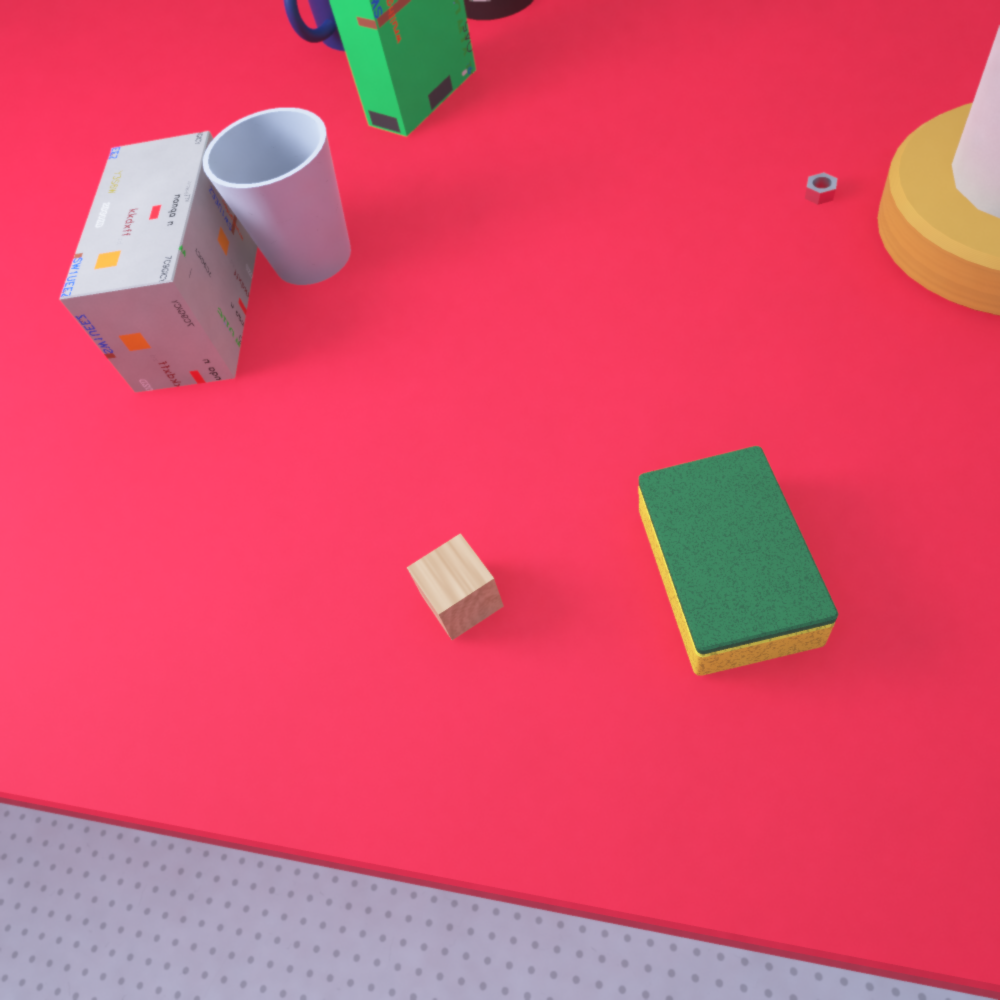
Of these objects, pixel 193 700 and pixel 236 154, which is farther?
pixel 236 154

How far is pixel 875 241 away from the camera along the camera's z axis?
46.3cm

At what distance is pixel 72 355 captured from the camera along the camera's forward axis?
0.517m

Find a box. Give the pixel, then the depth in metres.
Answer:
(162,268), 0.426 metres

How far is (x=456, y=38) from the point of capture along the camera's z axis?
0.586 meters

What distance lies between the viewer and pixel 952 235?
0.410 m

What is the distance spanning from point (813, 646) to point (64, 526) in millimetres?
379

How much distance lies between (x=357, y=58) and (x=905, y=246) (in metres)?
0.367

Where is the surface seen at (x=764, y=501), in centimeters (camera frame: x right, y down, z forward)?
(11.2, 0.1, 35.2)

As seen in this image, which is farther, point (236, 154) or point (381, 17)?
point (381, 17)

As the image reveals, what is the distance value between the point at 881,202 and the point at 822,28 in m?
0.202

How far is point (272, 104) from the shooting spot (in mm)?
637

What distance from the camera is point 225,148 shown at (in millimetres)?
482

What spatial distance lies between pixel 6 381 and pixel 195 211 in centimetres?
17.2

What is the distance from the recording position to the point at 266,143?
0.495 m

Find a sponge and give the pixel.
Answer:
[734, 561]

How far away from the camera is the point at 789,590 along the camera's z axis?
1.079ft

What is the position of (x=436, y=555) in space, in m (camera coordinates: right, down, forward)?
(-0.028, 0.024, 0.365)

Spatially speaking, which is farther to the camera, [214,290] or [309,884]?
[309,884]
